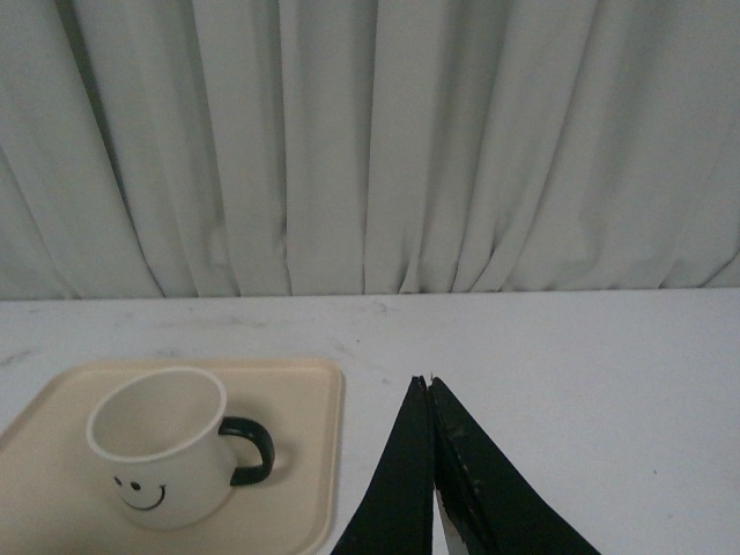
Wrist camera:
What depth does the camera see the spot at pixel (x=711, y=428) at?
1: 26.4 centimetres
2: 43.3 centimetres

2

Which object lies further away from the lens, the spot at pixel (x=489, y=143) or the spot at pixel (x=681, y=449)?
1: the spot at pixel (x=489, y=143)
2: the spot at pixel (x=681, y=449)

1

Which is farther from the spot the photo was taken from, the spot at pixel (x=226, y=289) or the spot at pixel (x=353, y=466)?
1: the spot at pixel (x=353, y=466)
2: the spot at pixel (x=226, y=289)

2

